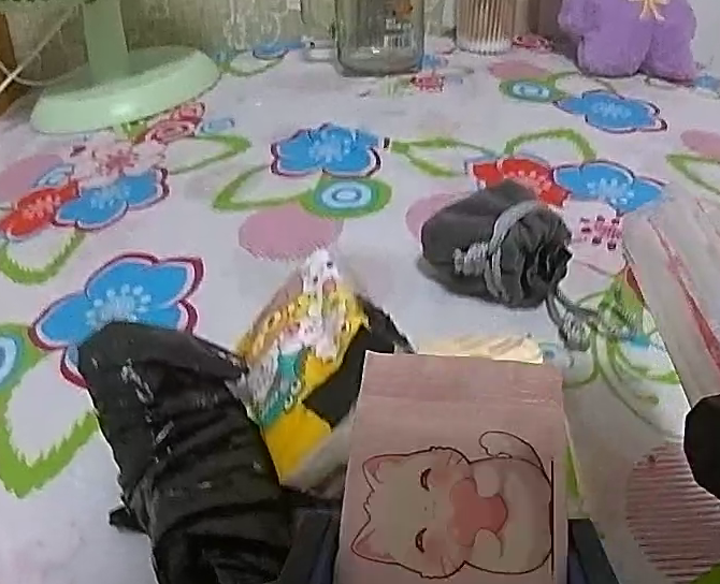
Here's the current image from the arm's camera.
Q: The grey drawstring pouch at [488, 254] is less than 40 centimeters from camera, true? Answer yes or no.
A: yes
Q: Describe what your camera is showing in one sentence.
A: A table with a colourful floral cover holds a pink item with a cat drawing, a black bundle, a yellow and black packet and a grey drawstring pouch, with a glass jar and a purple plush toy at the back.
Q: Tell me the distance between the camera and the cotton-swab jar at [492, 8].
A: 56.5 centimeters
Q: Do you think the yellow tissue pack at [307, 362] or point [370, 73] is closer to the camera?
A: the yellow tissue pack at [307, 362]
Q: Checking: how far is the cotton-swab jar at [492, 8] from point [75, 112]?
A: 37.5 centimeters
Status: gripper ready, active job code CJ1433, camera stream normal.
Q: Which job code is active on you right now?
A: CJ1433
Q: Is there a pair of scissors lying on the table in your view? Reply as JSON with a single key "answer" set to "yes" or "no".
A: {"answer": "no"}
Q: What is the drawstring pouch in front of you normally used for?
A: Holding small items
